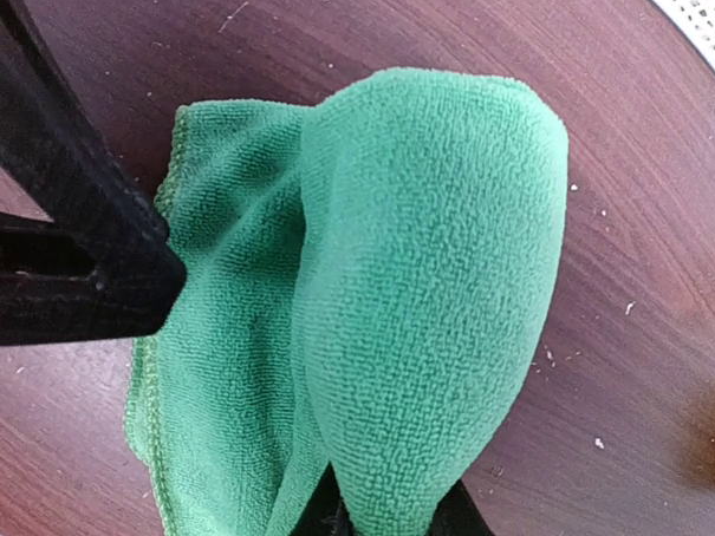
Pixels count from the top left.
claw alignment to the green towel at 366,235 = 0.5cm to the left / 6.0cm up
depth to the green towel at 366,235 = 7.2cm
